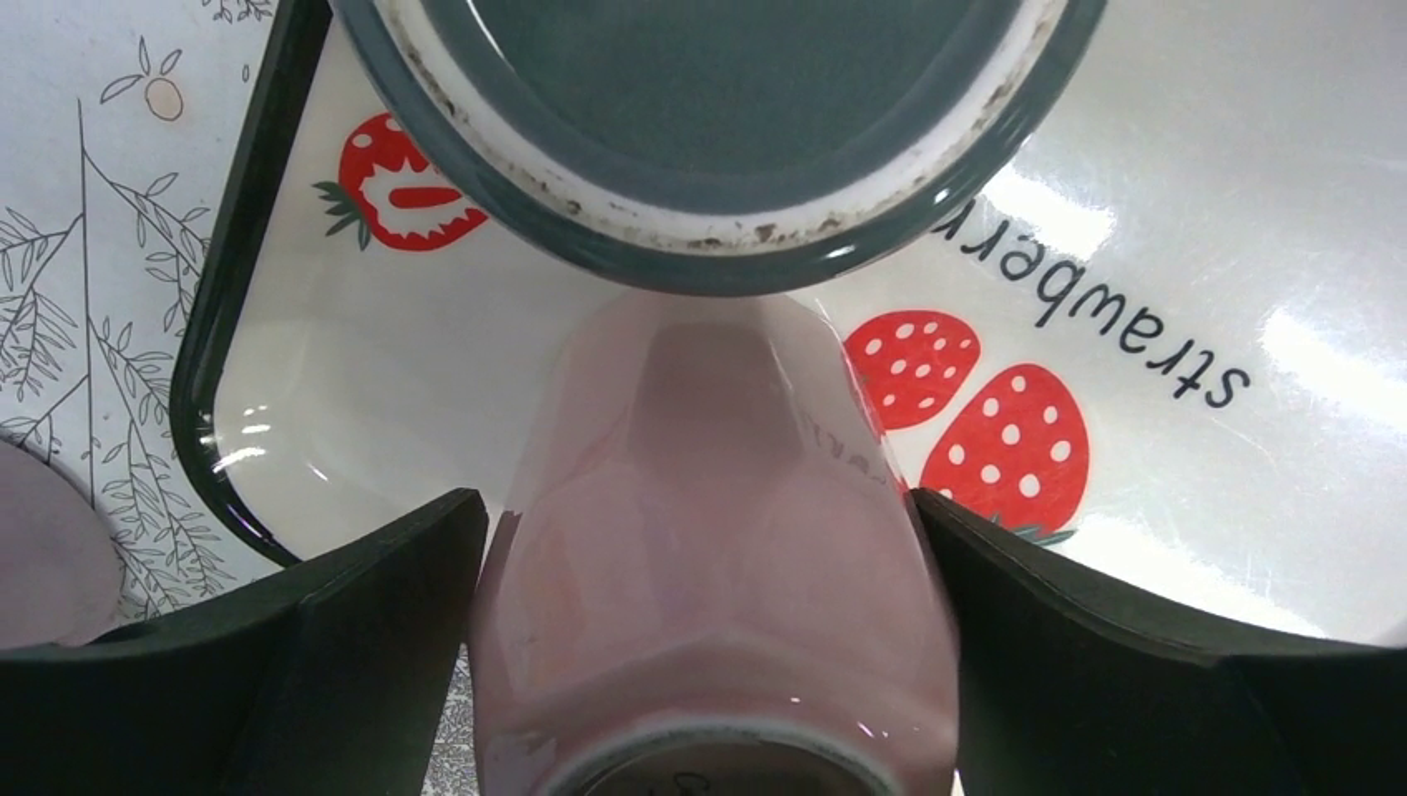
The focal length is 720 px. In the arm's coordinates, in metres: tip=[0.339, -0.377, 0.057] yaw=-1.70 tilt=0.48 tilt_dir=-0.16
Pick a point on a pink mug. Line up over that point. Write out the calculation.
Pink mug: at (715, 637)
Spot straight below the gripper: (695, 418)
Gap right in the picture ≈ 0.002 m
Gap up in the picture ≈ 0.020 m, after correcting for the viewing angle (in raw pixels, the point is below the landing spot)
Picture right, in the arm's axes = (cos(yaw), sin(yaw)) = (cos(-1.70), sin(-1.70)) = (-0.129, -0.992)
Picture up, in the arm's axes = (-sin(yaw), cos(yaw)) = (0.992, -0.129)
Move = gap right * picture right + gap up * picture up = 0.002 * (-0.129, -0.992) + 0.020 * (0.992, -0.129) = (0.020, -0.005) m
Target = tip + move = (0.339, -0.377) + (0.020, -0.005) = (0.359, -0.382) m
Distance to move = sqrt(0.020^2 + (-0.005)^2) = 0.021 m
Lined up to begin with (within 0.02 m)? 0.021 >= 0.02, so no
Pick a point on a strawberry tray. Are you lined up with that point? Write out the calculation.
Strawberry tray: at (1100, 373)
Spot straight below the gripper: (695, 418)
Gap right in the picture ≈ 0.103 m
Gap up in the picture ≈ 0.012 m
Picture right, in the arm's axes = (cos(yaw), sin(yaw)) = (cos(-1.70), sin(-1.70)) = (-0.129, -0.992)
Picture up, in the arm's axes = (-sin(yaw), cos(yaw)) = (0.992, -0.129)
Move = gap right * picture right + gap up * picture up = 0.103 * (-0.129, -0.992) + 0.012 * (0.992, -0.129) = (-0.001, -0.104) m
Target = tip + move = (0.339, -0.377) + (-0.001, -0.104) = (0.338, -0.481) m
Distance to move = sqrt((-0.001)^2 + (-0.104)^2) = 0.104 m
Lined up (within 0.02 m)? 0.104 >= 0.02, so no
